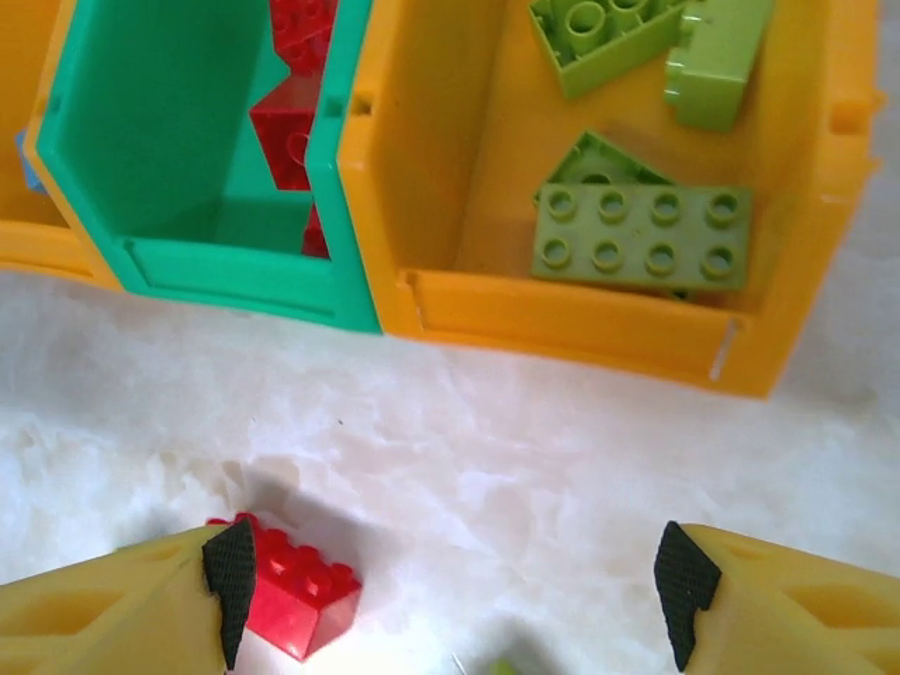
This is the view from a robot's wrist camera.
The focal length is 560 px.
If the red lego near (283, 116) slid steadily leftward across the picture while the green brick near (672, 238) stayed put, would their side-to-side gap shrink at first? No
Of the red lego near (283, 116) or the green brick near (672, 238), which would a left-moving sweep hit last? The red lego
